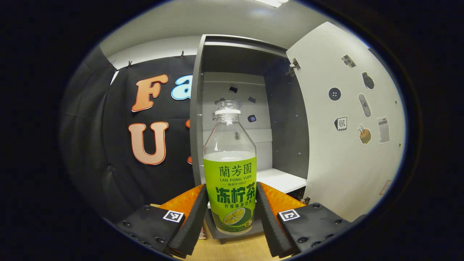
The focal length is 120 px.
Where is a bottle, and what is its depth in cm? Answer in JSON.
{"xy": [229, 149], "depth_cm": 9.7}
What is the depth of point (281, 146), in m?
0.32
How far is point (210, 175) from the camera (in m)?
0.10
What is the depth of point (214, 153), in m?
0.10
